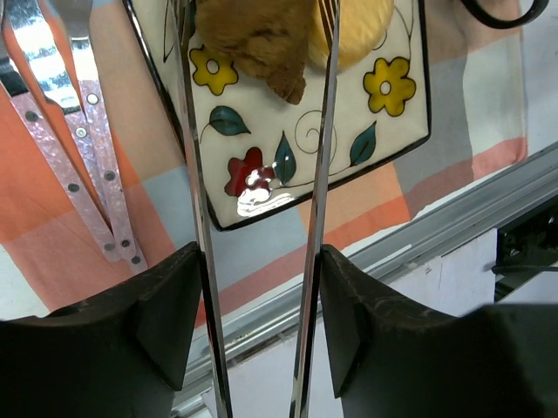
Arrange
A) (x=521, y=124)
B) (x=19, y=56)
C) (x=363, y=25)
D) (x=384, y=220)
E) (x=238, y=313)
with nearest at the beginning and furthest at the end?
(x=19, y=56) < (x=363, y=25) < (x=238, y=313) < (x=384, y=220) < (x=521, y=124)

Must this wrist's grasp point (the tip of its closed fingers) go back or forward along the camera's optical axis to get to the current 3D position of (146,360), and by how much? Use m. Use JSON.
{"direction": "back", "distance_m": 0.064}

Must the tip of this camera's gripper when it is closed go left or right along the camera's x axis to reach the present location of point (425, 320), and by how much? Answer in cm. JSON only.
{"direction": "right", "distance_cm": 3.5}

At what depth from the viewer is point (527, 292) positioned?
19.25 inches

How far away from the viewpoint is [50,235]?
0.714 ft

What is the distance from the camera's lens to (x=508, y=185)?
1.336 feet

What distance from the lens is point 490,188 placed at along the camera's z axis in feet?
1.292

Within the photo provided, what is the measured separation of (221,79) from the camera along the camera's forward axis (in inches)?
8.98

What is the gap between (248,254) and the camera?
11.13 inches

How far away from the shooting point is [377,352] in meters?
0.064

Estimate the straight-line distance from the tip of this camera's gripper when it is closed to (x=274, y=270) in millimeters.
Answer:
153

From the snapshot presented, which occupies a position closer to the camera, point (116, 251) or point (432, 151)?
point (116, 251)

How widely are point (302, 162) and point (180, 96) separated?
4.09 inches

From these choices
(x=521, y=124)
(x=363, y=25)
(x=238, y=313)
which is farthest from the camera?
(x=521, y=124)

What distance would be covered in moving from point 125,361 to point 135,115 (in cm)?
18.3

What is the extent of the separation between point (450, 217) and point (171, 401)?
0.359m

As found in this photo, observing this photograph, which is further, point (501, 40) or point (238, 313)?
point (501, 40)

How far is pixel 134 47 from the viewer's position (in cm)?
20.8

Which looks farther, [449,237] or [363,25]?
[449,237]

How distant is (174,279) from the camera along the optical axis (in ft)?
0.354

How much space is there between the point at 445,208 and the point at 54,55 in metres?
0.368

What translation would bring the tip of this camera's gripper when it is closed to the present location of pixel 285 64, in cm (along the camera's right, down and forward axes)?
(1.4, -10.9, 6.5)

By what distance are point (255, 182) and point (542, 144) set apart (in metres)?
0.379

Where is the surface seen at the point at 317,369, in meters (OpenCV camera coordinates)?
(0.047, 0.163, 0.353)

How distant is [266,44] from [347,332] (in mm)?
172

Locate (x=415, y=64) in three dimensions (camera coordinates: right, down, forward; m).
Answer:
(0.118, -0.123, 0.280)

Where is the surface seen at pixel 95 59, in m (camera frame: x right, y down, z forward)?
(-0.105, -0.091, 0.201)
